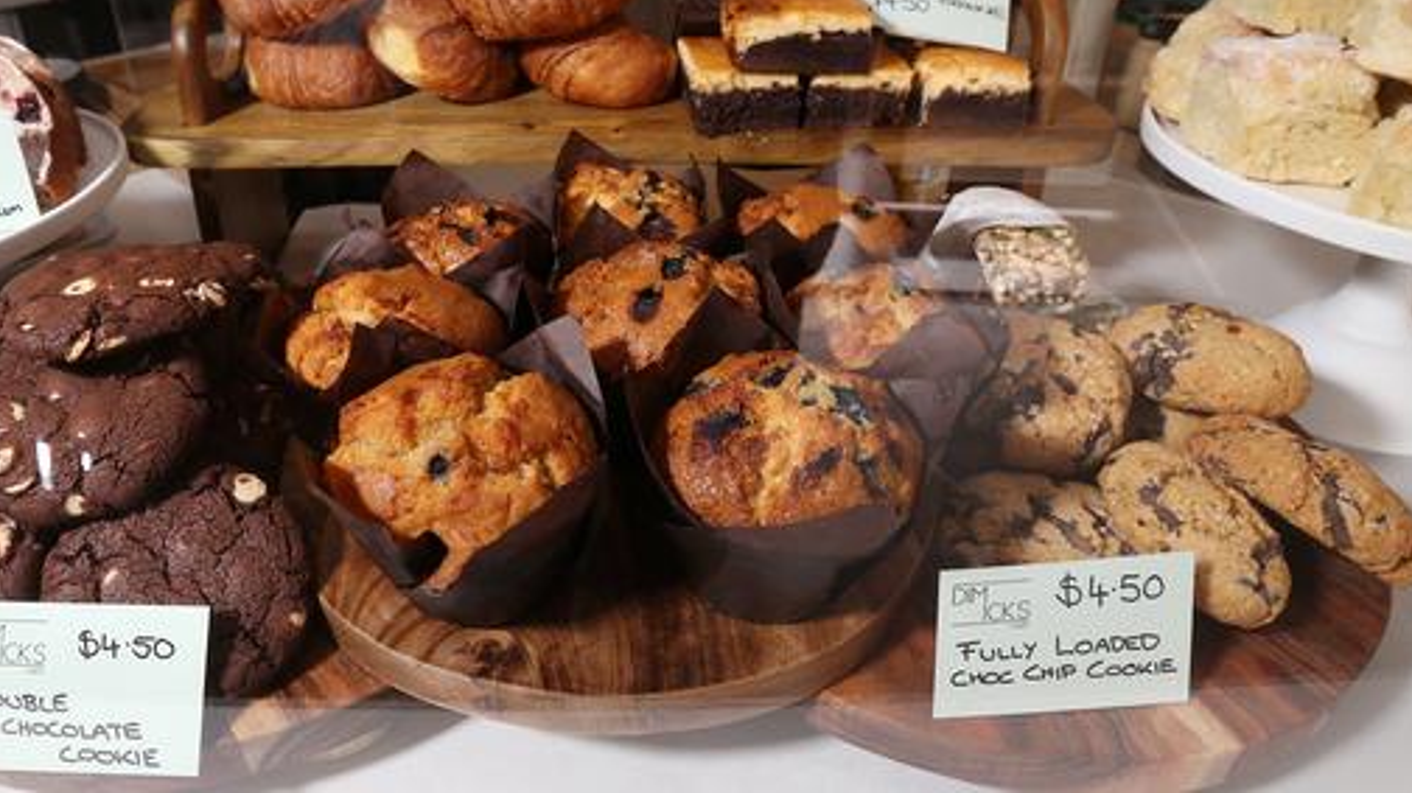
Prompt: Is the blueberry muffin at 458,452 at a shallower depth than the brownie slice at 797,32?
Response: Yep.

Prompt: does the white price card at 77,687 sit further than 200 mm away from the lens
Response: Yep.

Prompt: Depth estimate for the chocolate cookie at 121,298, please. I need it in millimetres. Number only.
Response: 420

Prompt: What's the z-distance of the muffin paper wrapper at 749,550 from the camera, in millimetres? Number only.
Response: 386

Prompt: Straight-line distance, the white price card at 77,687 to the brownie slice at 797,32, in millimetres? Number only.
Response: 402

Prompt: i need the depth for the spot at 9,525
I need it in millimetres. Number only.
Response: 416

Prompt: Tell me how far into the scene the spot at 976,640 sits, measured from the camera. I need it in millimetres. Number only.
Response: 399

Prompt: Length of the straight line joining the muffin paper wrapper at 749,550 and the chocolate cookie at 121,298, in millimetres? Number only.
Response: 226

